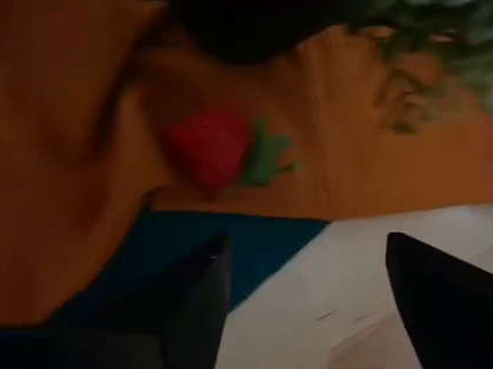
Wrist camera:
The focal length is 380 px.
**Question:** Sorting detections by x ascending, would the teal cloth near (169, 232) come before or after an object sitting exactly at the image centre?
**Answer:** before

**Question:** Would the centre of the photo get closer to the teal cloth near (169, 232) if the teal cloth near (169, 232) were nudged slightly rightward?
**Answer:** yes

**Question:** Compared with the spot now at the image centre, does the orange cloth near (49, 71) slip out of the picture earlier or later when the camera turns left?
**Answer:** later

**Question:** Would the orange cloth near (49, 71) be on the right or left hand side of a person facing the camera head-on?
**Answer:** right

